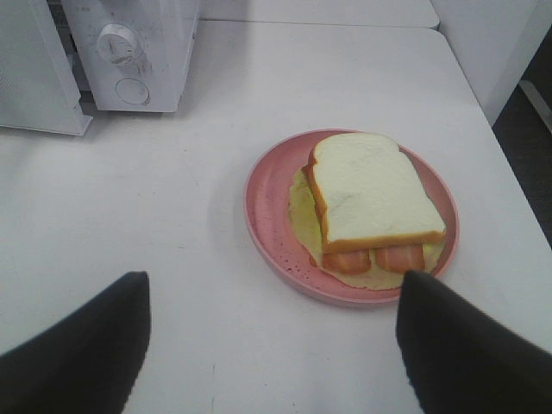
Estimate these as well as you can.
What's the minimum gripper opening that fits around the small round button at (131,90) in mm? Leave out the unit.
36
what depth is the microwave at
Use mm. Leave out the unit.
432
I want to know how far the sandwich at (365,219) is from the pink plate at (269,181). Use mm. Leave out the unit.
119
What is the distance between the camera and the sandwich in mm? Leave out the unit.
379
